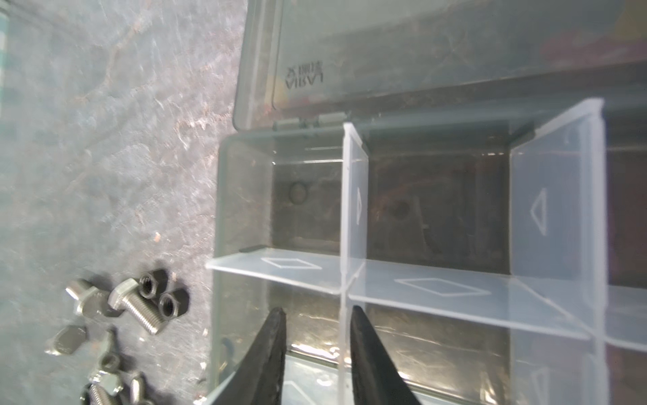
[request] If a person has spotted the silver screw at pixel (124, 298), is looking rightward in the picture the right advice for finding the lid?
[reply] yes
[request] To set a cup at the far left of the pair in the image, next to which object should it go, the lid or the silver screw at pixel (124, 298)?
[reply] the silver screw
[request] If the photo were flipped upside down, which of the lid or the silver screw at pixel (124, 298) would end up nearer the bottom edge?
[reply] the lid
